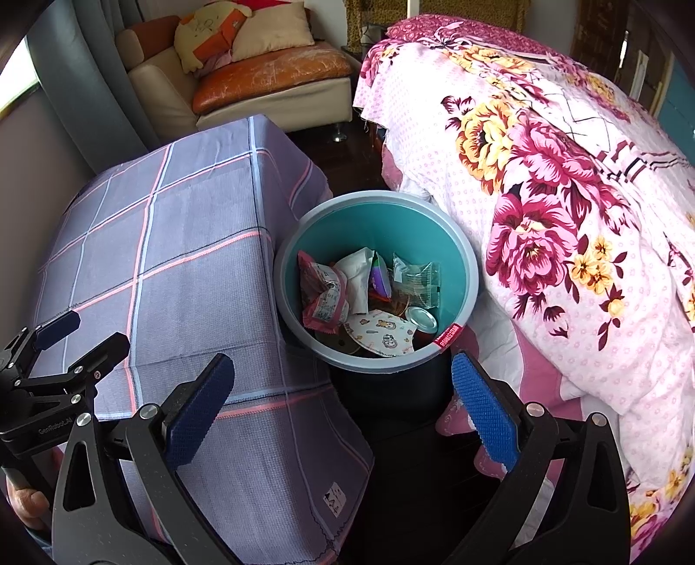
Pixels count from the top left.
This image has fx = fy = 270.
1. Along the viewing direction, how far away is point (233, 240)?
25.5 cm
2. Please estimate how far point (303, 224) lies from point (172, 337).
20.8 cm
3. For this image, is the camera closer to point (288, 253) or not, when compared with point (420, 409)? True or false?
True
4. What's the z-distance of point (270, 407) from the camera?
18.0 cm
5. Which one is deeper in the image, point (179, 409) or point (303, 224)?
Point (303, 224)
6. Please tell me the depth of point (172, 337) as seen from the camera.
20.8 cm
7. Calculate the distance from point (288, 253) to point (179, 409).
26.5 cm
